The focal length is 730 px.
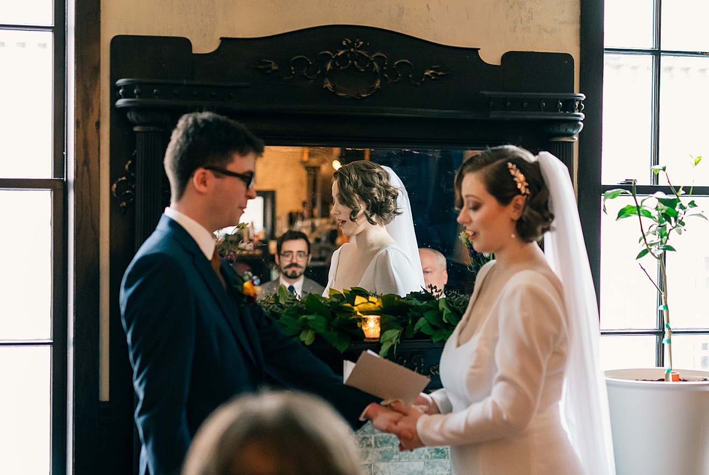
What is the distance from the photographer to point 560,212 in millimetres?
2108

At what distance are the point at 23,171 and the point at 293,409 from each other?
2.52 metres

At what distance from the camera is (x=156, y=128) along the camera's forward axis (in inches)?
109

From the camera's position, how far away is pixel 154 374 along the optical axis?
1817mm

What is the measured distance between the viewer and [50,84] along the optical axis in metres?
3.00

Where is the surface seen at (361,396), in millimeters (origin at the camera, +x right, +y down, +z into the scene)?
(24, 515, 2356)

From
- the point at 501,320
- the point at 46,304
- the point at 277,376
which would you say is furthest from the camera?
the point at 46,304

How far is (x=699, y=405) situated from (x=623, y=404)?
28 centimetres

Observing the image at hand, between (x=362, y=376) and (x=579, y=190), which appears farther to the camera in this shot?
(x=579, y=190)

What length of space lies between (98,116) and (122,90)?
0.56ft

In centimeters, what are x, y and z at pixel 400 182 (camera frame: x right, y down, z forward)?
(19, -23, 297)

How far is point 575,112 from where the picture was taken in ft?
10.0

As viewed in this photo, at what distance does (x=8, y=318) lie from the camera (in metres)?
2.99

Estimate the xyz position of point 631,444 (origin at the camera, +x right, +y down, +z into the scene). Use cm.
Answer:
(110, 82, 288)

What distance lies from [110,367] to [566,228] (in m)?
1.79

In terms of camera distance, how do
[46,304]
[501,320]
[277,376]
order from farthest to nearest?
[46,304]
[277,376]
[501,320]

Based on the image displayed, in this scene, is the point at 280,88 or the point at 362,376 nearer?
the point at 362,376

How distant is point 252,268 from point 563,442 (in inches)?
53.0

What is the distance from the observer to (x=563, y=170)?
6.96 feet

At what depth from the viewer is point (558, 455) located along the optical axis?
2005 millimetres

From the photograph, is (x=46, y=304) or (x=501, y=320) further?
(x=46, y=304)

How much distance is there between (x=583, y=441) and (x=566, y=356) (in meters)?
0.32

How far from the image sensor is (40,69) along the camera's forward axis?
9.83ft
